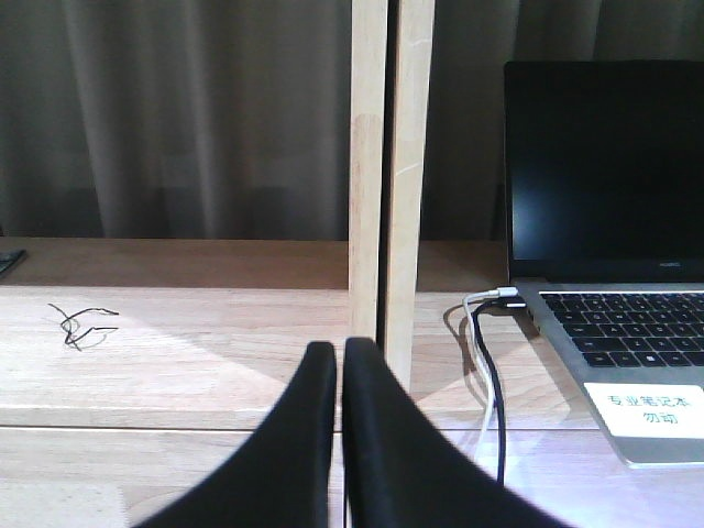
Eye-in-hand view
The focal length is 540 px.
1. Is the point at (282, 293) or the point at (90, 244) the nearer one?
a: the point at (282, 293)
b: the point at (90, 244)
a: the point at (282, 293)
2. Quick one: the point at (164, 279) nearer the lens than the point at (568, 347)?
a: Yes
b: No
b: No
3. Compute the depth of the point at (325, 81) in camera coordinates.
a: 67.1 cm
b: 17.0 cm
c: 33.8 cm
a: 67.1 cm
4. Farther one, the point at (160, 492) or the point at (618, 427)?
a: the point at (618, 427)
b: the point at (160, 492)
b: the point at (160, 492)
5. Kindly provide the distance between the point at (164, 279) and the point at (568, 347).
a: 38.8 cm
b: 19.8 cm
a: 38.8 cm
